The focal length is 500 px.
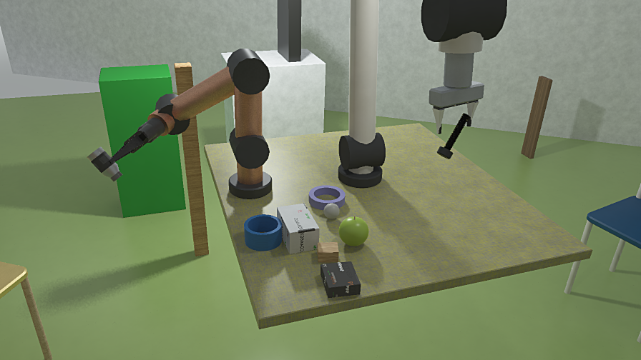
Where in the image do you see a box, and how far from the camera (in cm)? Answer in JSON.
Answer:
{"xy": [340, 279], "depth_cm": 109.1}

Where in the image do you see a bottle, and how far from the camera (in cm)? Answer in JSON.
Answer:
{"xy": [104, 163], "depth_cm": 131.2}

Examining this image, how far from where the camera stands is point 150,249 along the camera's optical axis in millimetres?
2785

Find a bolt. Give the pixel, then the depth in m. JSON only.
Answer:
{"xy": [453, 138], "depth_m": 1.012}

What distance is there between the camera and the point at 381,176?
61.19 inches

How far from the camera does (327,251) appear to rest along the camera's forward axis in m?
1.183

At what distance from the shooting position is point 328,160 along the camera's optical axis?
66.71 inches

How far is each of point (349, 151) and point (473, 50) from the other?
0.614m

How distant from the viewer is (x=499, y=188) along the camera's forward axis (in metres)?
1.550

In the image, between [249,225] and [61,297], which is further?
[61,297]

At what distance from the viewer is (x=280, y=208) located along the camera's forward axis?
1287mm

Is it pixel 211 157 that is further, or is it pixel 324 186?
pixel 211 157

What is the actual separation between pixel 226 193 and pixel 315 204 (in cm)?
27.2

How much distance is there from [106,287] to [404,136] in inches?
65.49

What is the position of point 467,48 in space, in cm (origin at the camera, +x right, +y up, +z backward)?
(26.7, 23.9, -90.8)

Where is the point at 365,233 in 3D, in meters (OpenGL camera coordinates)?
(0.111, -0.132, -1.228)

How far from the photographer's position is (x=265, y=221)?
1284 mm

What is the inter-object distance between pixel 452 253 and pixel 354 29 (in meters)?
0.660

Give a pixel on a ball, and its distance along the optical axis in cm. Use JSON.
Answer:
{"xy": [331, 211], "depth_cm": 133.9}

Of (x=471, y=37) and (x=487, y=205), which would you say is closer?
(x=471, y=37)

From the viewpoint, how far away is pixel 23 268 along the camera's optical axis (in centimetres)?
188.4
